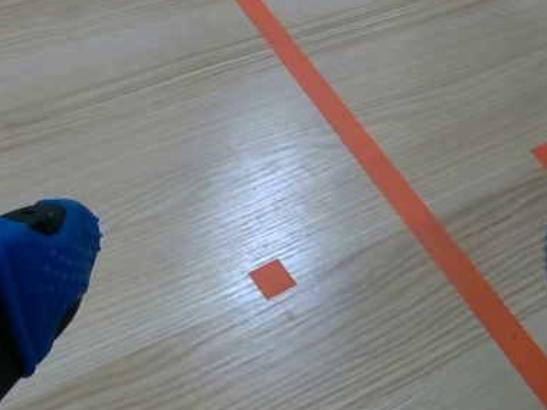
Work out how far the point at 222,276 is from the camera's viewpoint. (Unit: metres) Somewhere near 0.319 m.
Tell me the distance from the viewpoint to the point at 104,173. (Unit: metres) The camera is 0.353 m from the point at 104,173.
the depth at the point at 419,71? (Unit: metres) The camera is 0.418 m from the point at 419,71.
Give me the depth of the point at 53,74. (Unit: metres) That's 0.395 m.
